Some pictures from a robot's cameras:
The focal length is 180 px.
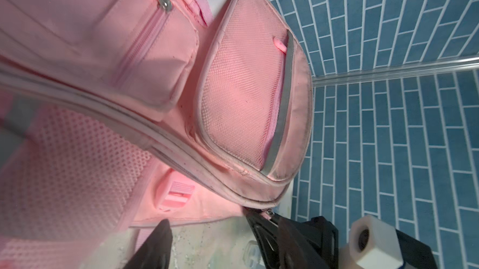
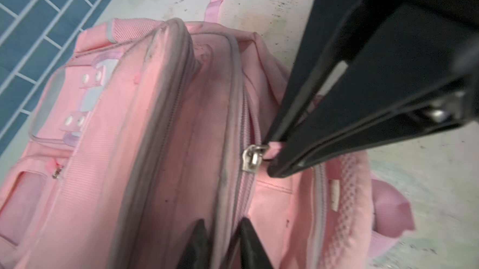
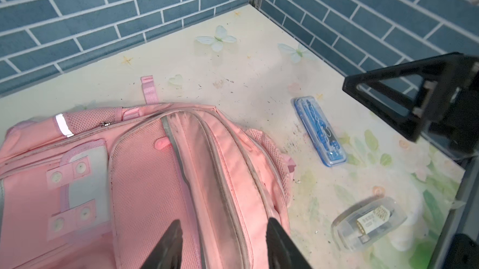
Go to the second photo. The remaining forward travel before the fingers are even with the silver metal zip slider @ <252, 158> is 0.7 inches.
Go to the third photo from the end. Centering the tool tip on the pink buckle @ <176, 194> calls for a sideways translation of 1.6 inches to the left.
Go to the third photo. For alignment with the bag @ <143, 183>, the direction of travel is left.
